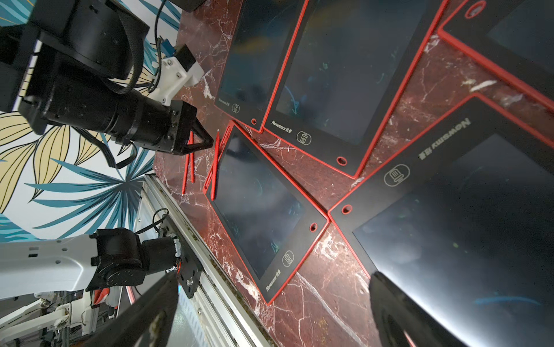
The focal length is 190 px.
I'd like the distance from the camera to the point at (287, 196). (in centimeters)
24.1cm
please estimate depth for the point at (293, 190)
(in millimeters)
235mm
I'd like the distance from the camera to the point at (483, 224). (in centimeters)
13.0cm
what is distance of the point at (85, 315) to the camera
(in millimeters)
952mm
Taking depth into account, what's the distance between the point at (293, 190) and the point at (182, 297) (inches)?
13.9in
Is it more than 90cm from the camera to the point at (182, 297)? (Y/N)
N
